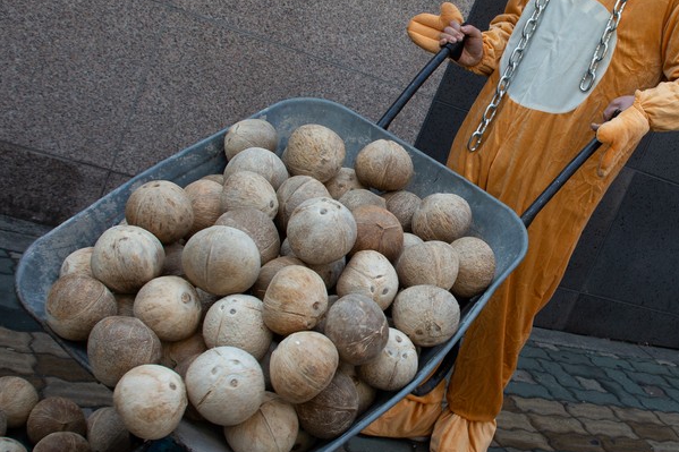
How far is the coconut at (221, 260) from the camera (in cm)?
238.7
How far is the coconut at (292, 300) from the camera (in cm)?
235.5
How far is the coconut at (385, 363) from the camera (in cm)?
244.1
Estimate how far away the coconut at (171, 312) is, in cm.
232.2
